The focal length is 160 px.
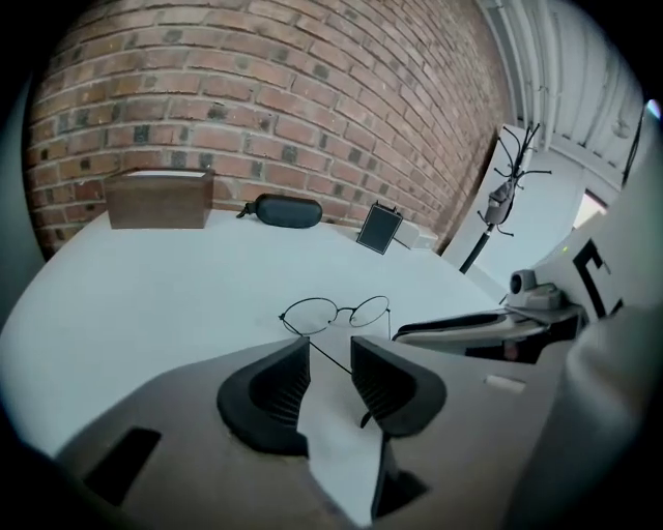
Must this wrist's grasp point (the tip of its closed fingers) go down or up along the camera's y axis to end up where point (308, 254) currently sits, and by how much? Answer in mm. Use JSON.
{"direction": "up", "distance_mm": 67}

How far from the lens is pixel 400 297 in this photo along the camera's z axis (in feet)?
0.911

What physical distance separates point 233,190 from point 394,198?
1.920ft

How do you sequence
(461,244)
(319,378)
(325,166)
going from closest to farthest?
(319,378) < (325,166) < (461,244)

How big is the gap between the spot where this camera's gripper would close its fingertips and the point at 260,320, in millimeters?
95

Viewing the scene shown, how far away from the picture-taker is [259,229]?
317 mm

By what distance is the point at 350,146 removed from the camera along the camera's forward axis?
39.9 cm

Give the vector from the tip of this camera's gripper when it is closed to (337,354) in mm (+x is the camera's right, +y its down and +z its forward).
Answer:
(-2, 45, 41)

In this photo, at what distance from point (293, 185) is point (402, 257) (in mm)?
390

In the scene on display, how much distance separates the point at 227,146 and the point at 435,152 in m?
0.812

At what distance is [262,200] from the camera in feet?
1.005

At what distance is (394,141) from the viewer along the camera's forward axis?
44.5 cm

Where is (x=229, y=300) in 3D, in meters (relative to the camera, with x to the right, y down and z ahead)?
(-0.116, 0.045, 0.157)

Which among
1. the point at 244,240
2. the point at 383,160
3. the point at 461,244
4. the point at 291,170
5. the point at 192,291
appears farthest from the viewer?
the point at 461,244

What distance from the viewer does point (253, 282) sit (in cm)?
19.4

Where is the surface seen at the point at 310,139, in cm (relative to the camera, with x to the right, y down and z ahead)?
(-5.4, -31.5, 34.1)

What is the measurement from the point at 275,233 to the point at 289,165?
0.193 m

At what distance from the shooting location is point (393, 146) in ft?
1.496

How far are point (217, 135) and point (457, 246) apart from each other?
4.979ft

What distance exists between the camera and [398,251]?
20.20 inches

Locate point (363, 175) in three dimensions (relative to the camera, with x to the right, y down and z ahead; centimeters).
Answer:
(10.6, -28.8, 47.9)

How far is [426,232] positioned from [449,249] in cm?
73.9

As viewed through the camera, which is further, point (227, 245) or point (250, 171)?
point (250, 171)

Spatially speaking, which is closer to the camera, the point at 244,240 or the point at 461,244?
the point at 244,240

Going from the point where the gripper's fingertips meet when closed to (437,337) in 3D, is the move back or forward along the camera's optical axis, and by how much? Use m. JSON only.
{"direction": "back", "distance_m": 0.021}

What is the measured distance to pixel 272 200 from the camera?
315mm
